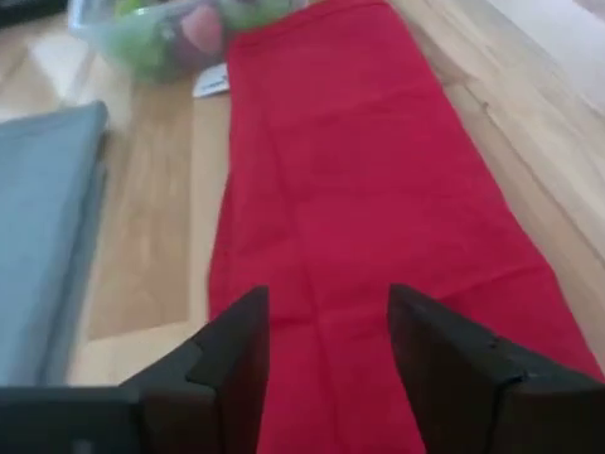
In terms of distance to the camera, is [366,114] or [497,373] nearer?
[497,373]

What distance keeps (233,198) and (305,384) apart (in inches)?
3.72

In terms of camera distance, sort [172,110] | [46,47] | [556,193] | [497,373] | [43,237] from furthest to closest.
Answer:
[46,47]
[172,110]
[43,237]
[556,193]
[497,373]

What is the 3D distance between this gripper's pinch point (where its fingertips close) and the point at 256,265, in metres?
0.07

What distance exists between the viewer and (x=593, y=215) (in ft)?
0.56

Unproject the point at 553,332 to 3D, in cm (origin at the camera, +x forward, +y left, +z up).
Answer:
(13.7, -8.4, -3.5)

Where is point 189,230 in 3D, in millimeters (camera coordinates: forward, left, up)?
(201, 56, -2)

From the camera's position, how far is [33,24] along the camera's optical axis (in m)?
0.42

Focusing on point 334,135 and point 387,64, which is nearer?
point 334,135

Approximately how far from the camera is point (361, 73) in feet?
0.79

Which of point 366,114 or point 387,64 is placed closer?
point 366,114

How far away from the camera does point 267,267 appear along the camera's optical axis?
0.549ft

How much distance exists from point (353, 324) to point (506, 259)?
0.06 m

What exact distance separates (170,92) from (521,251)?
24.3cm

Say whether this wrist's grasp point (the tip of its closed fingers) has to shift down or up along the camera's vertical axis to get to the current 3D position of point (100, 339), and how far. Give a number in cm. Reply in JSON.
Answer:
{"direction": "down", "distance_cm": 2.9}

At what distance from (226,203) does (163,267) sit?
0.04 metres

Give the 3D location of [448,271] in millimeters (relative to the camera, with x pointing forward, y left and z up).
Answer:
(156, -55, -17)

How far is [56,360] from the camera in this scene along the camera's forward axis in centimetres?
16.4

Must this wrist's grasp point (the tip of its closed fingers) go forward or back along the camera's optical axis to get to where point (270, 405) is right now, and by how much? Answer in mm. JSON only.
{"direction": "forward", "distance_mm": 26}

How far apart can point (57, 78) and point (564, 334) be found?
15.13 inches

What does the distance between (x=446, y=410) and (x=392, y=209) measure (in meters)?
0.11

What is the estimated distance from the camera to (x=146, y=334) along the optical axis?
0.17m

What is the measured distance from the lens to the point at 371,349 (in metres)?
0.14

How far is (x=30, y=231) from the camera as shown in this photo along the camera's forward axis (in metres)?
0.21

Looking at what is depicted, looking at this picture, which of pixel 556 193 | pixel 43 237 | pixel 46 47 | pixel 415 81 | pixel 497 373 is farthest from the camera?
pixel 46 47

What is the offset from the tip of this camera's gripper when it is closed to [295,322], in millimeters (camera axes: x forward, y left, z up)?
(44, 10, -17)

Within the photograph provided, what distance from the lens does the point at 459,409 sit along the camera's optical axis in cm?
7.0
